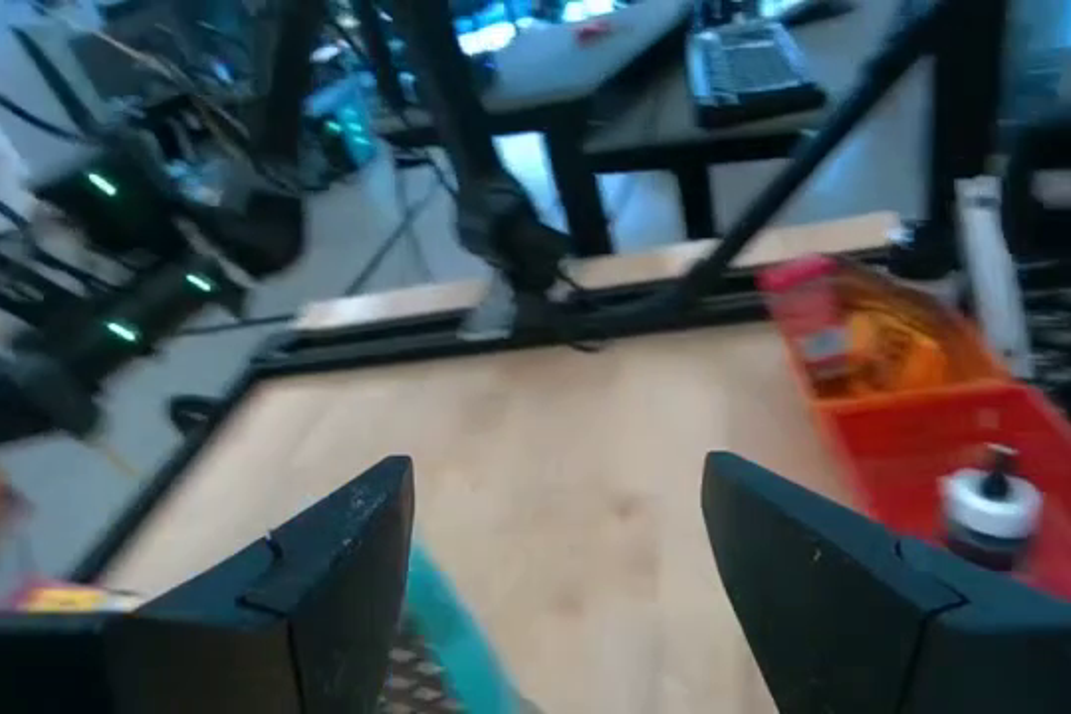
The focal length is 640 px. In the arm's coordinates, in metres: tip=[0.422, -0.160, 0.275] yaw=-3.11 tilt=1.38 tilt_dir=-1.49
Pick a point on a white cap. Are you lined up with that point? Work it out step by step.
White cap: pixel (1000, 518)
Spot straight below the gripper: below the image
Error right in the image ≈ 0.171 m
Error up in the image ≈ 0.115 m
Image right, in the arm's axes = (cos(yaw), sin(yaw)) = (cos(-3.11), sin(-3.11)) = (-1.000, -0.032)
Image up, in the arm's axes = (-sin(yaw), cos(yaw)) = (0.032, -1.000)
Move = error right × image right + error up × image up = 0.171 × (-1.000, -0.032) + 0.115 × (0.032, -1.000) = (-0.167, -0.120) m
Goal = tip + move = (0.422, -0.160) + (-0.167, -0.120) = (0.255, -0.280) m
Length of the move = √((-0.167)² + (-0.120)²) = 0.206 m
Lined up (within 0.02 m)? 0.206 ≥ 0.02, so no
